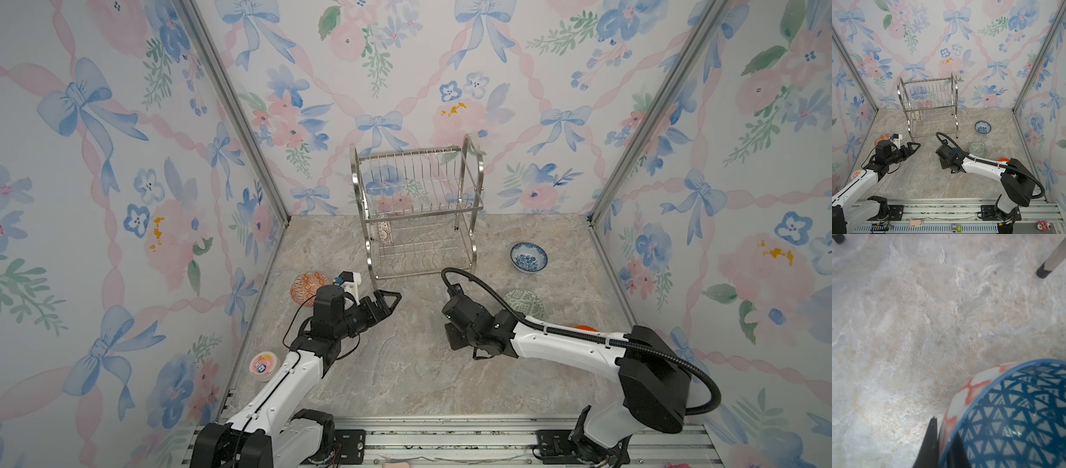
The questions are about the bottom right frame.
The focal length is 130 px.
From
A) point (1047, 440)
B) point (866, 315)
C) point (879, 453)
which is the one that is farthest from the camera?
point (866, 315)

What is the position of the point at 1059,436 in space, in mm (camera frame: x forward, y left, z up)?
(107, -85, -62)

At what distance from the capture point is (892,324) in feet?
0.59

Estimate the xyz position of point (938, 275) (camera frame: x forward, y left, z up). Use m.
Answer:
(0.191, 0.016, 0.103)

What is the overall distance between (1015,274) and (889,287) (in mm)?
182

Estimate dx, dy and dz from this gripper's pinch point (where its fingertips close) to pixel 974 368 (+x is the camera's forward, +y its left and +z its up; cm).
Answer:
(8.1, -3.9, 2.9)

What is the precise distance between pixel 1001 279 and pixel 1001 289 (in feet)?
0.04

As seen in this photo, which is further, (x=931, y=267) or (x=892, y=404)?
(x=931, y=267)

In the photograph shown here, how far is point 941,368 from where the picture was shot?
17.4 centimetres

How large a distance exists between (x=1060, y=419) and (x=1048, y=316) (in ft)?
0.43

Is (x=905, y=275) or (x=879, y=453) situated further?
(x=905, y=275)

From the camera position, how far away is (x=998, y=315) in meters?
0.18

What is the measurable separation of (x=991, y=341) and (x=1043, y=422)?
97mm

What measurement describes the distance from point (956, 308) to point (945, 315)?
0.02 metres

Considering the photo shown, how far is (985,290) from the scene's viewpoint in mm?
189

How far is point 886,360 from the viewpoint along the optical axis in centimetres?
17.4

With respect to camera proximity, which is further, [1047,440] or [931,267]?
[931,267]

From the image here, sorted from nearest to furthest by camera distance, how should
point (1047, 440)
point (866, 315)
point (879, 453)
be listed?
point (1047, 440)
point (879, 453)
point (866, 315)

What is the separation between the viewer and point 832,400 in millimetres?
166

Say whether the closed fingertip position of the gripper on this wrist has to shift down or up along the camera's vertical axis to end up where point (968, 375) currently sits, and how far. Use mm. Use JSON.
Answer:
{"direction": "up", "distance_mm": 20}

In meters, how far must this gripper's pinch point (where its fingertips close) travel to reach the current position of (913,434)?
0.09

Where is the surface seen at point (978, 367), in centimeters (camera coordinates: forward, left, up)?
(17.5, -3.8, -2.0)

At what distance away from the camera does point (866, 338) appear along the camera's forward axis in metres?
0.18

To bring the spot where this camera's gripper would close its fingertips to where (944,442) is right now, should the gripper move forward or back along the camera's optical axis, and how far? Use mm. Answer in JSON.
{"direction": "back", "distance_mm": 30}

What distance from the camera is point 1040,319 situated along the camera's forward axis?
185 millimetres

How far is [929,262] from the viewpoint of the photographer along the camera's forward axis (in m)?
0.19

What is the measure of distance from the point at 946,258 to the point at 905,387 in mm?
182
